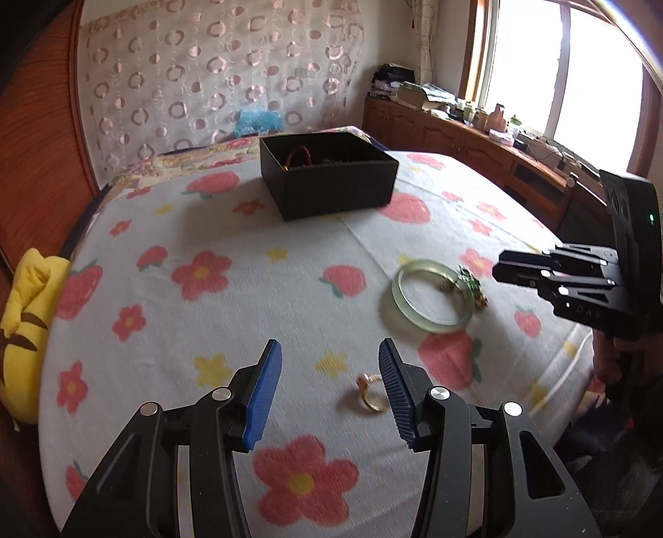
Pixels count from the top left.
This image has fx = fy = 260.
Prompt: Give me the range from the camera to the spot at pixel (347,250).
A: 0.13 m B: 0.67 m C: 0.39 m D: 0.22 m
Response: D

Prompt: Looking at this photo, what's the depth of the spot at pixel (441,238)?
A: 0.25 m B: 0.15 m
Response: A

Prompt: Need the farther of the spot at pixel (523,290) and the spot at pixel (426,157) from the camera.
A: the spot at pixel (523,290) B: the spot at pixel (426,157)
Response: B

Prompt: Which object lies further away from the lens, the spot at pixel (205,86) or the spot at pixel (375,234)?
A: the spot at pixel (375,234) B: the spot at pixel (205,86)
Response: B

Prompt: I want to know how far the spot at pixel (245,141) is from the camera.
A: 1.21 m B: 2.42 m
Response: A

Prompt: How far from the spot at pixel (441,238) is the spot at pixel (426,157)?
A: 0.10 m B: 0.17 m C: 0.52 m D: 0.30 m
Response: D

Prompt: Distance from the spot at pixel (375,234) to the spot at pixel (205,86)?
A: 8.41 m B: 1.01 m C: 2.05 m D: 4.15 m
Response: C

